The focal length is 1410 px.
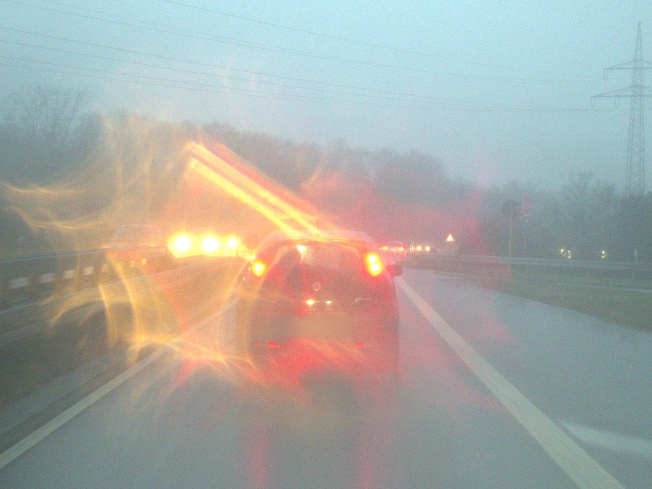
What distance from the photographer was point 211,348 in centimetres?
1288

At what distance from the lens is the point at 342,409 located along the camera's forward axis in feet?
42.2

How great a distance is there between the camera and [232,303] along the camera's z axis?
13.0m

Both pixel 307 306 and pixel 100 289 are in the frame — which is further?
pixel 100 289

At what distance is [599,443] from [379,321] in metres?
3.49

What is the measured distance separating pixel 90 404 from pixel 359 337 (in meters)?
2.58

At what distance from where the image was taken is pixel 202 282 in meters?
13.0

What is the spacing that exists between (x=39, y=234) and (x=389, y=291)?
51.5 m

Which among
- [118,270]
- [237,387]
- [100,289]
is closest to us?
[237,387]

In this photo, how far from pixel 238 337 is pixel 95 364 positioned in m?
2.16

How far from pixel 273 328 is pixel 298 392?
0.62m

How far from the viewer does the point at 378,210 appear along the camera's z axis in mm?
12953

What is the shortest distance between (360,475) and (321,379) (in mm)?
933

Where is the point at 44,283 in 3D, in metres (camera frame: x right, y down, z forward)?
(-3.10, 0.42, 15.58)

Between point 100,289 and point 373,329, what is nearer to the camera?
point 373,329

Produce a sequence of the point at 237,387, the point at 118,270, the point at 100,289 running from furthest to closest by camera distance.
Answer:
the point at 118,270 > the point at 100,289 > the point at 237,387

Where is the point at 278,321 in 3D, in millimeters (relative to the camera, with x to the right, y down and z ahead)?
(-434, 701, 12923)

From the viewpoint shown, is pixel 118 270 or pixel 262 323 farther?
pixel 118 270

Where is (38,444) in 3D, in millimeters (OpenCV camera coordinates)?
(-2013, 1390, 9937)

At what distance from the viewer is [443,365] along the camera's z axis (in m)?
12.8

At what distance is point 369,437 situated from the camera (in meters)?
12.8

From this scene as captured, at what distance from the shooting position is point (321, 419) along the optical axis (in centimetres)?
1285

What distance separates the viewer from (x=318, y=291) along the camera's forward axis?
12931mm
